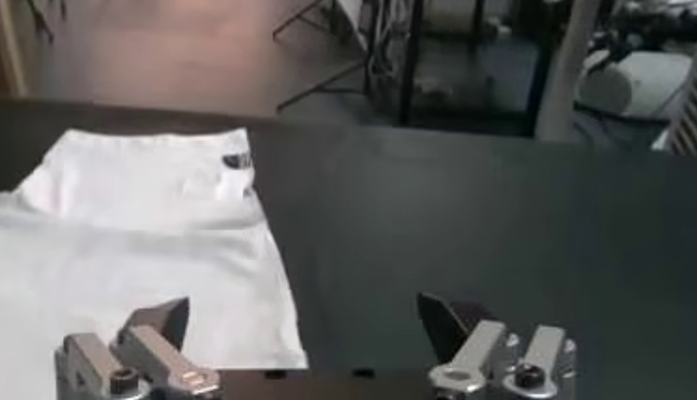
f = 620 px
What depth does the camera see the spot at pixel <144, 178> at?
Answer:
Approximately 515 millimeters.
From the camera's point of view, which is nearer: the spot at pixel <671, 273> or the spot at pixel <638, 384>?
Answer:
The spot at pixel <638, 384>, by the look of it.
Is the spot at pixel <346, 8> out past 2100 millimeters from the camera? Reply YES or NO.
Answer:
YES
